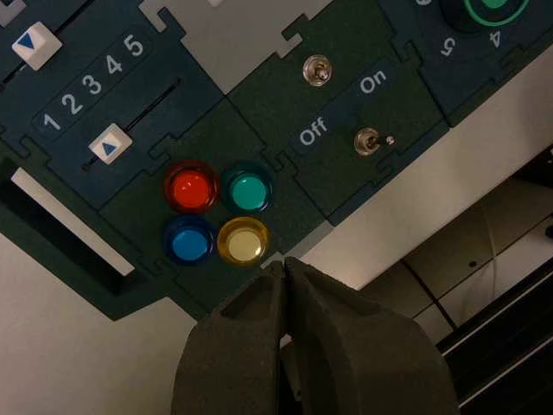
| camera-to-pixel (218, 382) distance | 0.07 metres |
| camera range to pixel (227, 229) | 0.23 metres |
| pixel (66, 350) camera distance | 0.32 metres |
